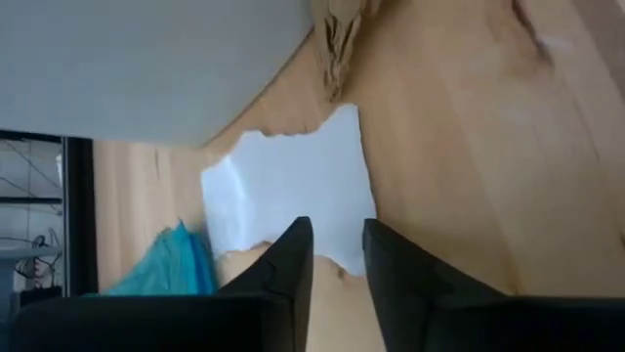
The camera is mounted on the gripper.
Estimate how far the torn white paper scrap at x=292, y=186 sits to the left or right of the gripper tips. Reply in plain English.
Measured left/right from the fingertips, the torn white paper scrap at x=292, y=186 sits 2.0 cm to the left.
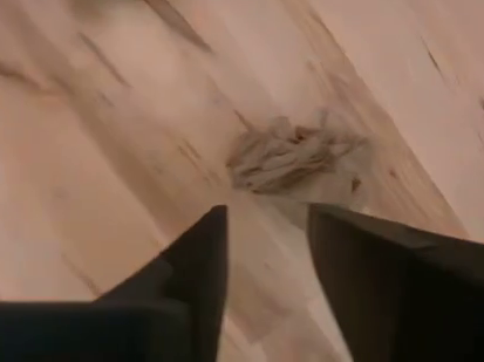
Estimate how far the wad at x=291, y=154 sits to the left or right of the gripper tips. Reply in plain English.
Measured left/right from the fingertips, the wad at x=291, y=154 sits 2.1 cm to the right.
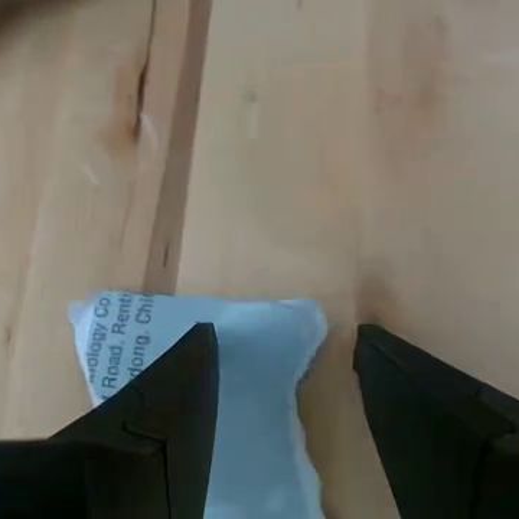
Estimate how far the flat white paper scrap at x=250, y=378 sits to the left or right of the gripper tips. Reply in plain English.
Measured left/right from the fingertips, the flat white paper scrap at x=250, y=378 sits 1.0 cm to the left.
